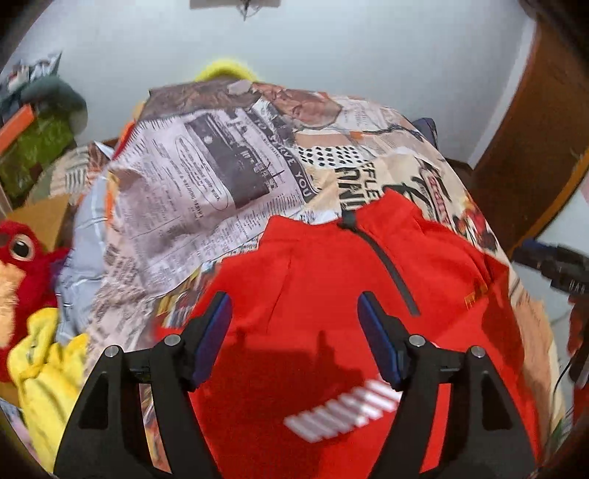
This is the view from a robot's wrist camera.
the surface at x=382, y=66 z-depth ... 0.931 m
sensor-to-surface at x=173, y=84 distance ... 0.828 m
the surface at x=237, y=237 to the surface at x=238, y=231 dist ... 0.008 m
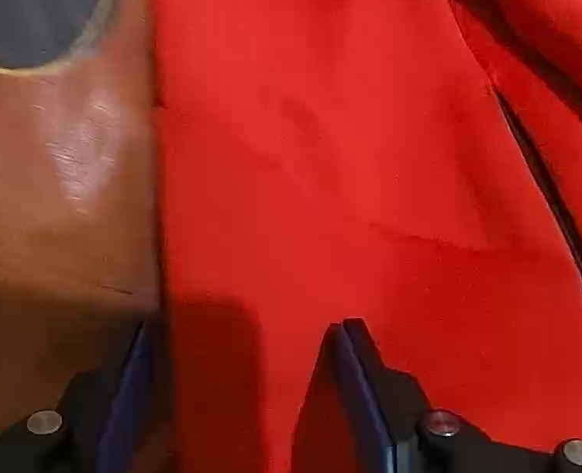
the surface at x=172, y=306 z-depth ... 0.104 m
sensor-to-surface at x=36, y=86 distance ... 0.100 m
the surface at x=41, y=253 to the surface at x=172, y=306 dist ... 0.033 m
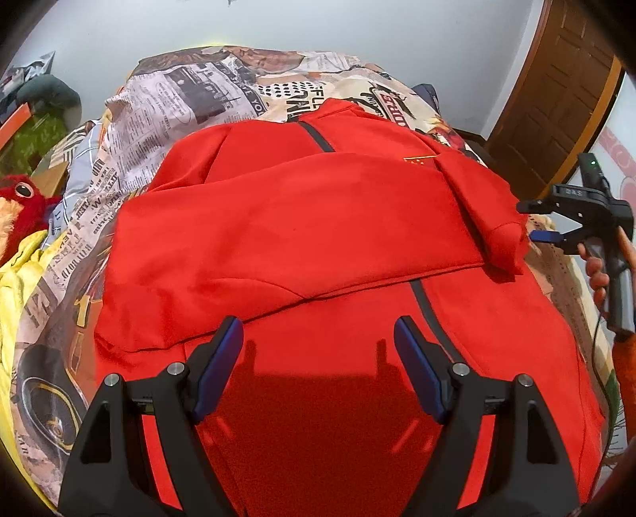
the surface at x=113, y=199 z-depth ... 0.272 m
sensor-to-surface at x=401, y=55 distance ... 1.026 m
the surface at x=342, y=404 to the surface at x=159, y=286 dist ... 0.179 m
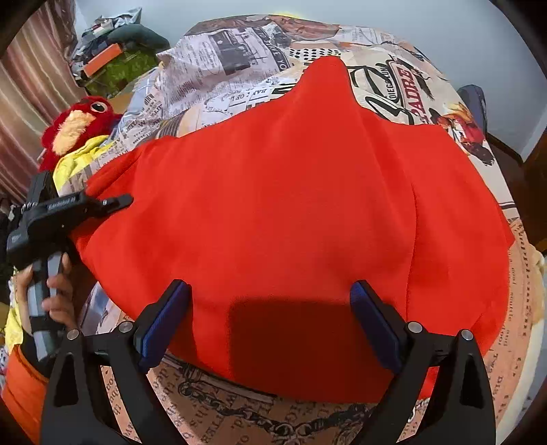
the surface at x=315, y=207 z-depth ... 0.111 m
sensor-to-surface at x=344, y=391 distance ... 0.079 m
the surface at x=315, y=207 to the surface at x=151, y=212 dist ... 0.125 m
